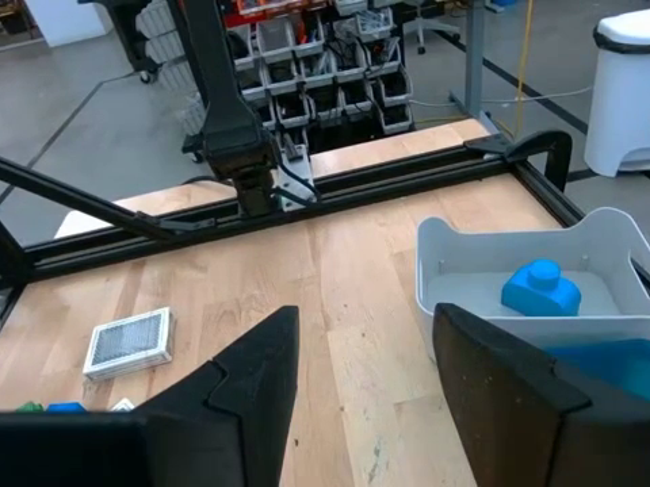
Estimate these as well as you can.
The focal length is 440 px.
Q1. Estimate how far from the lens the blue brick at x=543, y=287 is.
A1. 40 cm.

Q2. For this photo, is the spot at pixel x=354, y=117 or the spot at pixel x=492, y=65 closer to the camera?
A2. The spot at pixel x=354, y=117.

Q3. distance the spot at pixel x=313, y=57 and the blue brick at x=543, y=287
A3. 193 cm.

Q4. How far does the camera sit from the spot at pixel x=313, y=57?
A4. 208 cm.

